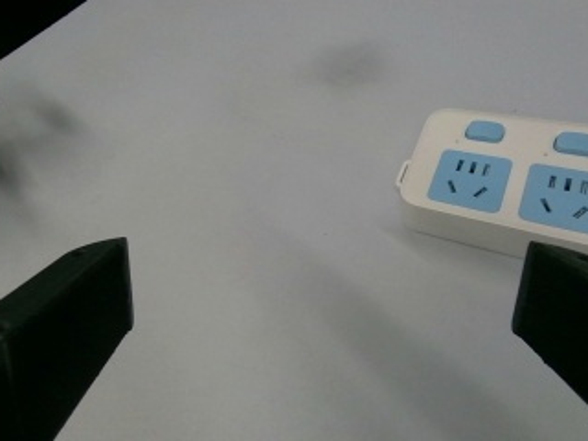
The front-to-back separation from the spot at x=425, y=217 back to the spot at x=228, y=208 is 6.0cm.
